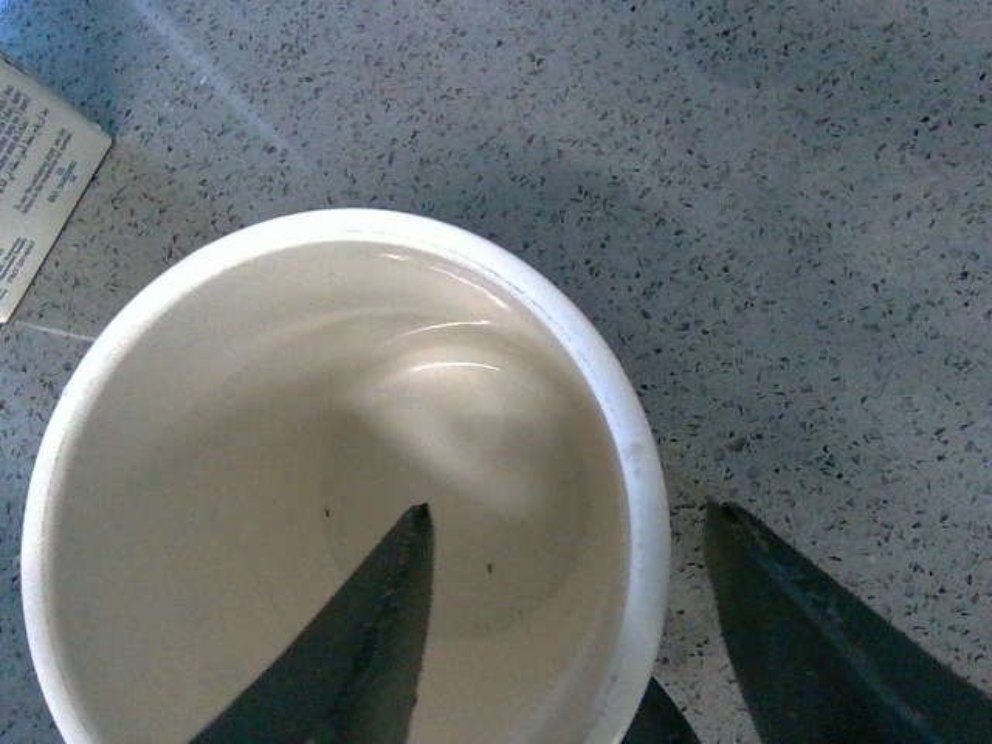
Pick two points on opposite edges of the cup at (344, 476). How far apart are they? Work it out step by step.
Actual size ≈ 9.7 cm
Edge pixels: (33, 476), (661, 476)
Size in the image = 661 - 33 = 628 px
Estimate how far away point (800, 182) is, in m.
0.177
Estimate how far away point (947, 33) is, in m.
0.177
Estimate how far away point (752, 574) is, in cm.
8.4
